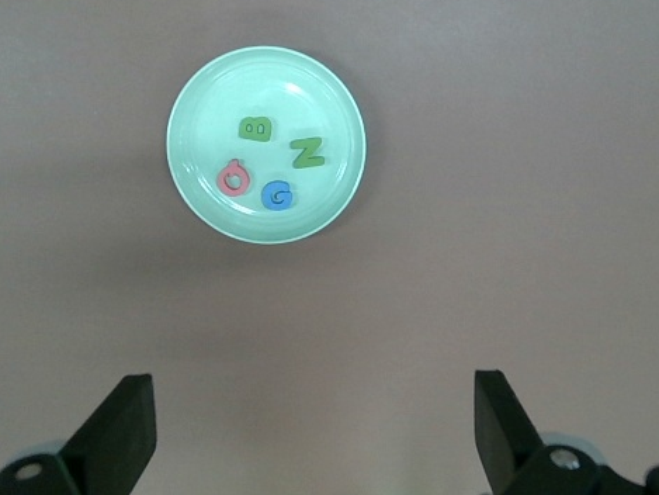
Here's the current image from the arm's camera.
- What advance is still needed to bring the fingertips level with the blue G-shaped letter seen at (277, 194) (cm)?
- Roughly 40.9 centimetres.
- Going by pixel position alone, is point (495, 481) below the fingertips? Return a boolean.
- True.
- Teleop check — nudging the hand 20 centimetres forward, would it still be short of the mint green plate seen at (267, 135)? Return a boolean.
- True
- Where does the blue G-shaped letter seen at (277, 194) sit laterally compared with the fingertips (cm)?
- Approximately 6.1 centimetres to the left.
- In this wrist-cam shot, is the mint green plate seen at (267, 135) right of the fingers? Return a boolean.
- False
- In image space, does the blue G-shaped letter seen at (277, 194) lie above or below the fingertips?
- In the 2D image, the blue G-shaped letter seen at (277, 194) is above the fingertips.
